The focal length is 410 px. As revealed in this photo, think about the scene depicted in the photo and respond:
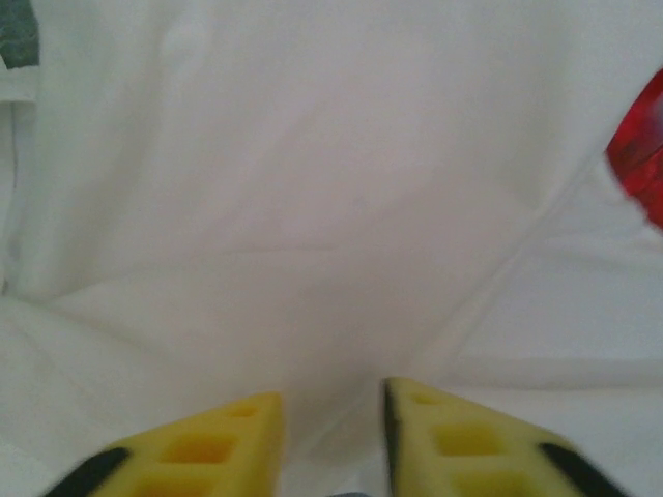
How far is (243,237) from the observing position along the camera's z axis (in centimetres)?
13.8

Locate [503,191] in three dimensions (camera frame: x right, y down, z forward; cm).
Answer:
(5.7, -1.9, 13.1)

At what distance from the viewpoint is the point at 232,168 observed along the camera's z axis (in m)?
0.136

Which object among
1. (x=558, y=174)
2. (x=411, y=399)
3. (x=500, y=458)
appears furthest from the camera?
(x=558, y=174)

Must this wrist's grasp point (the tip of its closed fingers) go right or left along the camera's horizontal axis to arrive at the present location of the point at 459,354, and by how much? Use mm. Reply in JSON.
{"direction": "right", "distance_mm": 43}

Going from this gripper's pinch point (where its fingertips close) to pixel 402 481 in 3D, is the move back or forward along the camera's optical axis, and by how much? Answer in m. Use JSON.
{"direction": "back", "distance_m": 0.022}

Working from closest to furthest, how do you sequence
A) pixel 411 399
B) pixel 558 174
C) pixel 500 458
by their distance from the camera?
pixel 500 458 → pixel 411 399 → pixel 558 174

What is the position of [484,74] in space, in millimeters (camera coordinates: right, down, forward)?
(51, -56, 130)

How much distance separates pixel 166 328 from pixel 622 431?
155mm

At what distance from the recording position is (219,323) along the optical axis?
5.35 inches

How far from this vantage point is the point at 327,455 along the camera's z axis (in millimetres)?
129

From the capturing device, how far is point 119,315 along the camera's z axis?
0.456 feet

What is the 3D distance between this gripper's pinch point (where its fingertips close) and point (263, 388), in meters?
0.045

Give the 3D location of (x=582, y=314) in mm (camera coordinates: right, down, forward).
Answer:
(85, 21, 134)

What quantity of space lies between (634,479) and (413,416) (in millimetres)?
112

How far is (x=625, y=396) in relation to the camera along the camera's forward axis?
0.434 ft

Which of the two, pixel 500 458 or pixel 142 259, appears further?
pixel 142 259

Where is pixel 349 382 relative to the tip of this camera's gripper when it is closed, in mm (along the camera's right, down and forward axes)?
(6, 8, 38)

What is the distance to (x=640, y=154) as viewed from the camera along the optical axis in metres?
0.126

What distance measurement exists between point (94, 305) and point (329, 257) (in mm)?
83

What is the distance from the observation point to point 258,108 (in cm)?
13.4

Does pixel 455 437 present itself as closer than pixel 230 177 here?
Yes

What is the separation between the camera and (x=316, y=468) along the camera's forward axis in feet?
0.425

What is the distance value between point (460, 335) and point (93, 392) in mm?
126

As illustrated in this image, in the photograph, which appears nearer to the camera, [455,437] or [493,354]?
[455,437]

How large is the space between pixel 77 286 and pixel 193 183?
0.179 feet

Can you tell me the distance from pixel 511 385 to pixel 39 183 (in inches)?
6.90
